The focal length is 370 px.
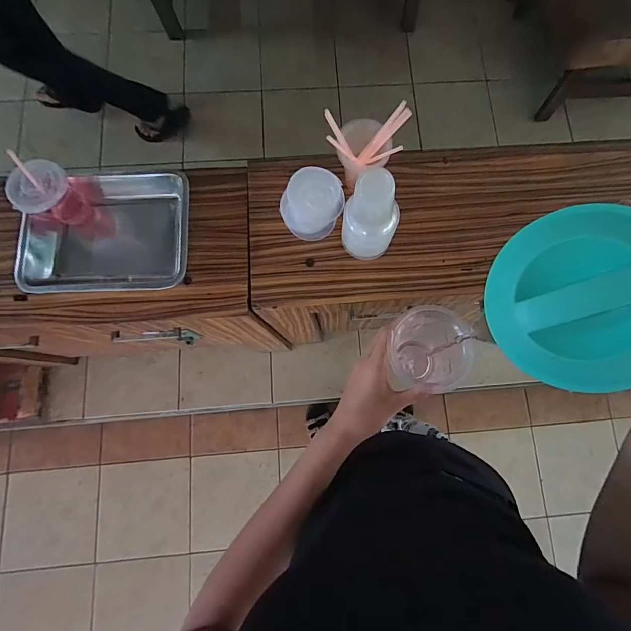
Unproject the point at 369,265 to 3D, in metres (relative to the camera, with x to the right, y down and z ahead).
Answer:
(0.106, -0.095, 0.684)

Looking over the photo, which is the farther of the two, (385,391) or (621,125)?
(621,125)

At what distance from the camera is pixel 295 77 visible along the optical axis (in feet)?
4.805

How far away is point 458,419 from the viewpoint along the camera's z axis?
4.075 ft

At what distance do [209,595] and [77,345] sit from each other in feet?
3.659

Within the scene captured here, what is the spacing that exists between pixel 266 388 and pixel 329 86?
1160 mm

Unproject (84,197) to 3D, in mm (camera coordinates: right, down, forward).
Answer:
(-416, -218, 722)

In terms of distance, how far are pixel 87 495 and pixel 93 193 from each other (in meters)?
1.005

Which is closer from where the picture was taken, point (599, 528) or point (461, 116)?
point (599, 528)

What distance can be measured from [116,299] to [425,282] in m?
0.554

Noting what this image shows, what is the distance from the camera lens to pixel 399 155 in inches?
27.63

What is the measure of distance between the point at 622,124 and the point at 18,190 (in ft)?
5.890

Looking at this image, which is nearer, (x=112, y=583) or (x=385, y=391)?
(x=385, y=391)

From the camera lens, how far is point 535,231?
0.238 meters

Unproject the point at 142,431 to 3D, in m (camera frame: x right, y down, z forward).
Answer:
(-0.562, 0.384, 1.300)

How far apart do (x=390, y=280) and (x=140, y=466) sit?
1078 mm

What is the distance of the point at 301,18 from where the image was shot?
1499 millimetres

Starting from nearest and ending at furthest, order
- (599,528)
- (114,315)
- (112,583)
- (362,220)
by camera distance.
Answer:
(599,528), (362,220), (114,315), (112,583)

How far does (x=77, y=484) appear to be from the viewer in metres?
1.265

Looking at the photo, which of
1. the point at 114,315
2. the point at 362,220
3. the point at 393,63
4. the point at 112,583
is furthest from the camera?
the point at 393,63

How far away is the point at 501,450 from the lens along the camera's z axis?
1.271m

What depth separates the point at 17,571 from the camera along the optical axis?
48.24 inches

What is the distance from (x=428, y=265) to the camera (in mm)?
683
